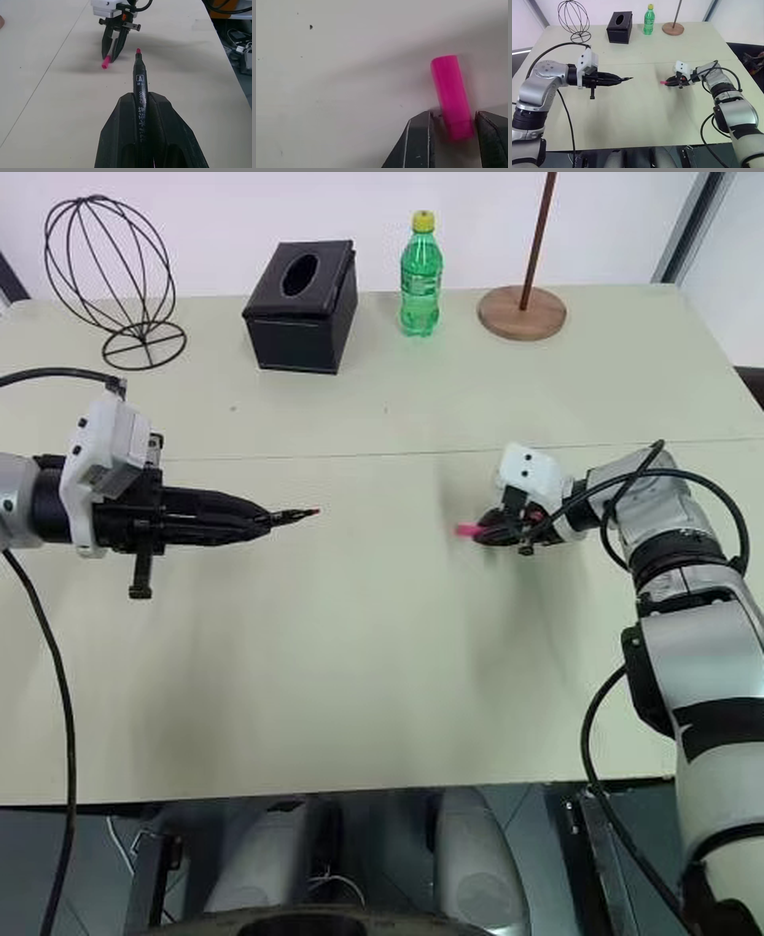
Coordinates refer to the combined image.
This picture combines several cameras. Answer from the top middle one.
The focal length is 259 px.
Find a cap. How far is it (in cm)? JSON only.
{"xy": [449, 92], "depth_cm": 9.2}
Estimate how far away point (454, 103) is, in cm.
9.2
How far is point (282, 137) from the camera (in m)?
0.104
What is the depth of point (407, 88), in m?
0.103
